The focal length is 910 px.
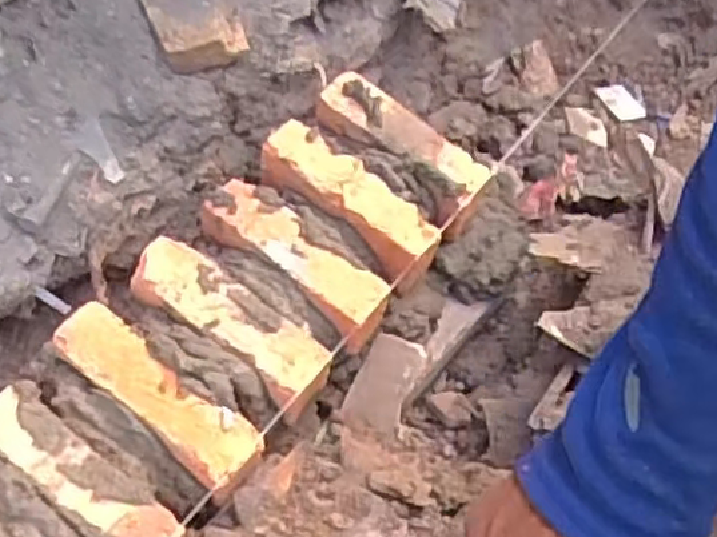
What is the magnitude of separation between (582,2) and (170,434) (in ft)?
2.908

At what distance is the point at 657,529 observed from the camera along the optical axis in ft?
1.227

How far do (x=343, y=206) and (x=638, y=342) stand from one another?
37.1cm

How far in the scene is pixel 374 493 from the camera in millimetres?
731

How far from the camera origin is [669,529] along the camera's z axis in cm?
37.3

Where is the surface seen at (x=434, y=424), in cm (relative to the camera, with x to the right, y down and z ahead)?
(6.9, 14.1, 84.7)

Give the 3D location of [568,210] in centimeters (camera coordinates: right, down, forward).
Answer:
(23.5, -6.6, 102.4)

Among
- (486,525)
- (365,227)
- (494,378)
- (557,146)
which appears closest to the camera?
(486,525)

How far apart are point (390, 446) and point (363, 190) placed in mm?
218

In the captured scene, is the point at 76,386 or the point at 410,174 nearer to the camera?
the point at 76,386

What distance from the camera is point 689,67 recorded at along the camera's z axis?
1.245 metres

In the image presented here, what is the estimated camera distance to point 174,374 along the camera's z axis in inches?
25.32

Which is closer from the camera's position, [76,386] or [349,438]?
[76,386]

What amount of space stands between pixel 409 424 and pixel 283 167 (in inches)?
10.61

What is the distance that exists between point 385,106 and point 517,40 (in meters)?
0.547

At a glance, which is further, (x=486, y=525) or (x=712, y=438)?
(x=486, y=525)

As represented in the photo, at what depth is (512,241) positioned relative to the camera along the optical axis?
0.869m

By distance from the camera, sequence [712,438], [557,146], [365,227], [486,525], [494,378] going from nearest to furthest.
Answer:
1. [712,438]
2. [486,525]
3. [365,227]
4. [494,378]
5. [557,146]

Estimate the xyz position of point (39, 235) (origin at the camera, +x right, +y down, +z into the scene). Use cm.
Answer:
(-25.4, -2.6, 72.5)

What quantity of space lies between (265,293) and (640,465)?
1.211 ft

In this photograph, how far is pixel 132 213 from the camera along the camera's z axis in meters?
0.793

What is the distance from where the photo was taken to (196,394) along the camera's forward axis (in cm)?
64.3

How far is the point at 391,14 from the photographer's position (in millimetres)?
977
